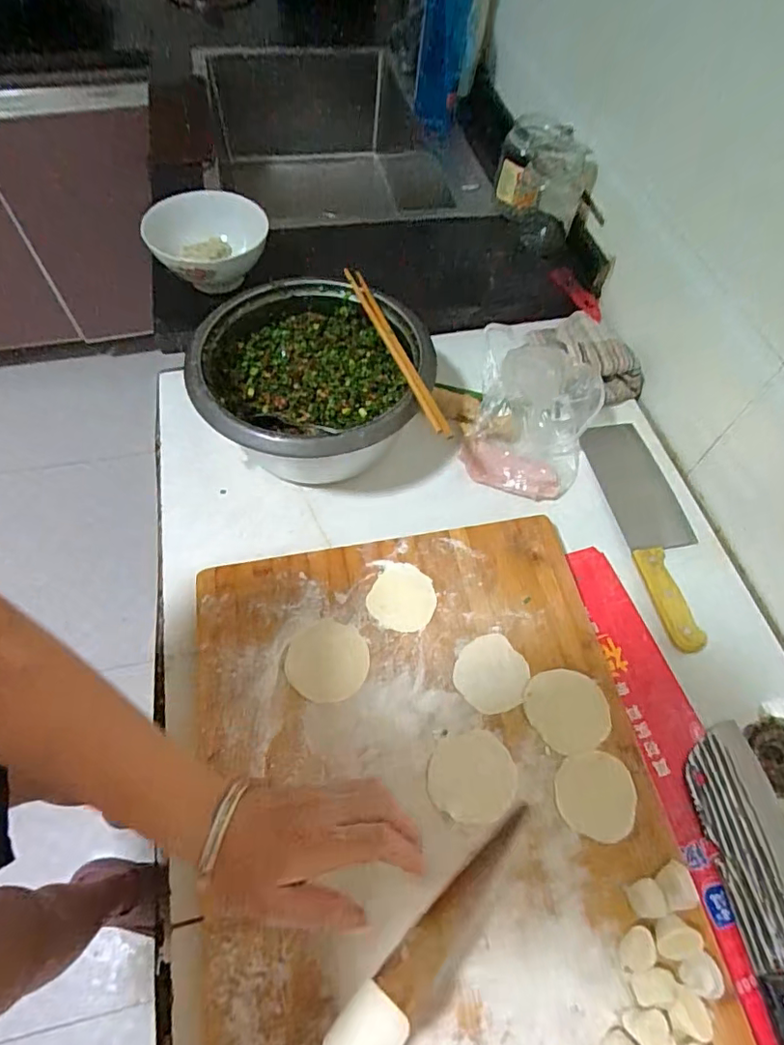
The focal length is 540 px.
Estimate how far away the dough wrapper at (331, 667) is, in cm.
50.2
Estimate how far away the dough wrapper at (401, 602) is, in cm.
53.2
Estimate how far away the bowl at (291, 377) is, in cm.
61.8
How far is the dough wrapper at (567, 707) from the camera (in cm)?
48.2
